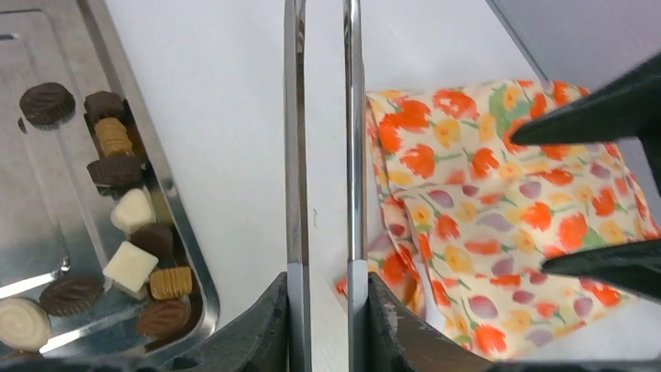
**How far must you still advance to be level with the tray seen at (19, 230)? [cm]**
10.2 cm

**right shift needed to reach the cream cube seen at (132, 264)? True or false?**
false

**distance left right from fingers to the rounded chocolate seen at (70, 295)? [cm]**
left by 17.3 cm

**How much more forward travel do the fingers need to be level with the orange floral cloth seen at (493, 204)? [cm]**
20.1 cm

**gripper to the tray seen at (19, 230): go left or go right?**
left

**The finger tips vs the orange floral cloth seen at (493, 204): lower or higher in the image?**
lower

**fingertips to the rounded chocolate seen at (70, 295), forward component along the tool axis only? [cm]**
6.0 cm

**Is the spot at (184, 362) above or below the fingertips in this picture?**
below

